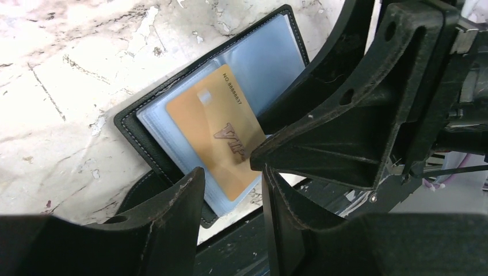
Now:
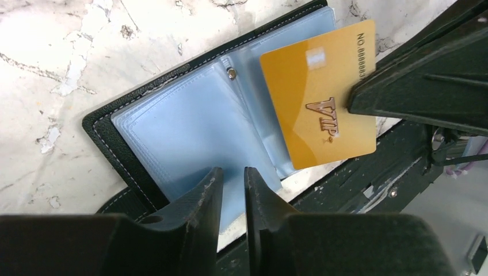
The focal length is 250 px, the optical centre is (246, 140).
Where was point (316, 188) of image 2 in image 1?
[302, 186]
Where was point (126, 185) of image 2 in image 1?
[150, 167]
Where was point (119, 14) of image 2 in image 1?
[154, 39]
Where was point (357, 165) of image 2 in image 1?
hidden
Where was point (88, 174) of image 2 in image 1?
[122, 154]
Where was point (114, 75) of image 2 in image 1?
[146, 82]
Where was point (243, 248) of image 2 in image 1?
[238, 234]
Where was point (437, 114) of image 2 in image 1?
moved
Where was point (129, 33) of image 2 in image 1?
[159, 52]
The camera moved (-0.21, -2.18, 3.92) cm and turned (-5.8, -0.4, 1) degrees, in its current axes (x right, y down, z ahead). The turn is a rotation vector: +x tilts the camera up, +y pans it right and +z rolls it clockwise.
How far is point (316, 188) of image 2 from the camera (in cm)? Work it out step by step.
Same point in image 1: (302, 186)
Lens distortion: small
Corrected for the turn = (302, 186) rotated by (5.8, 0.4, -1) degrees = (304, 159)
Disparity in y = 159 - 188 = -29 px
Pixels from centre = 159 - 140 = 19 px
Depth = (focal length * move down - pixels from centre * move ahead) / disparity = (250 * (-2.18) - 19 * 3.92) / (-29) = (-545 - 74.48) / (-29) = -619.48 / (-29) = 21.4 cm
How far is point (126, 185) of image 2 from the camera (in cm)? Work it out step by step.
Same point in image 1: (150, 167)
Lens distortion: small
Corrected for the turn = (150, 167) rotated by (5.8, 0.4, -1) degrees = (153, 143)
Disparity in y = 143 - 185 = -42 px
Pixels from centre = 143 - 140 = 3 px
Depth = (focal length * move down - pixels from centre * move ahead) / disparity = (250 * (-2.18) - 3 * 3.92) / (-42) = (-545 - 11.76) / (-42) = -556.76 / (-42) = 13.3 cm
